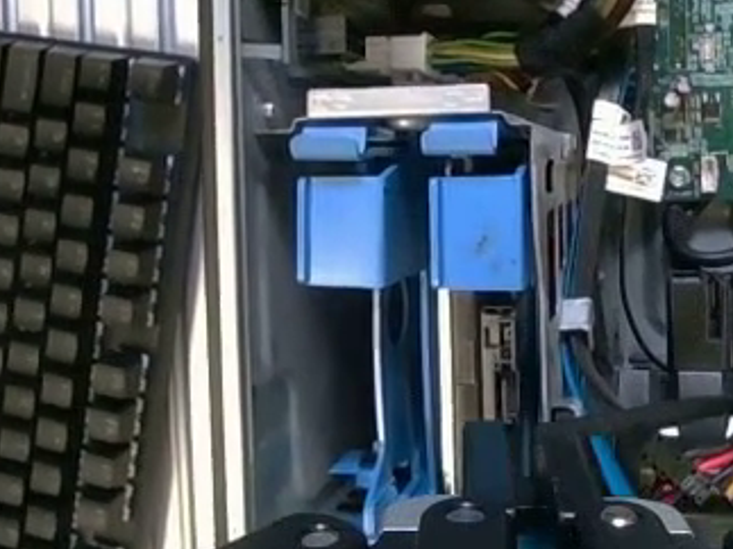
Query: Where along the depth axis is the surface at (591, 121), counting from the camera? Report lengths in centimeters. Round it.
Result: 28
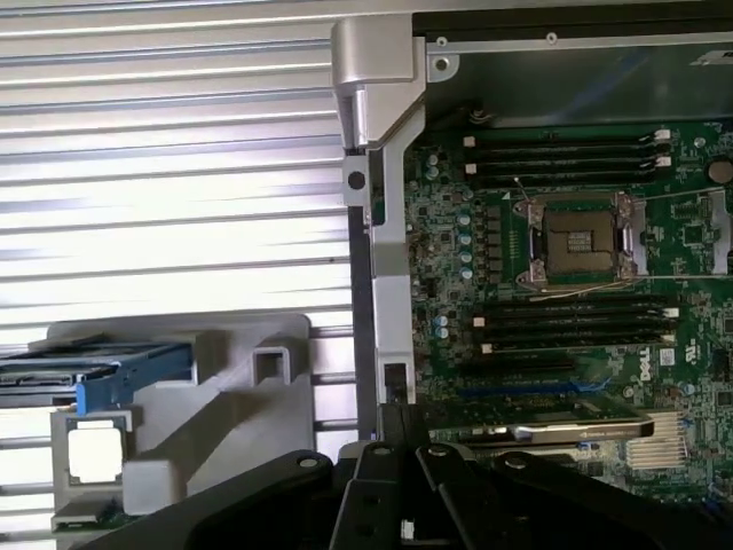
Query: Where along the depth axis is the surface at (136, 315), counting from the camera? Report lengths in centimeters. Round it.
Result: 37
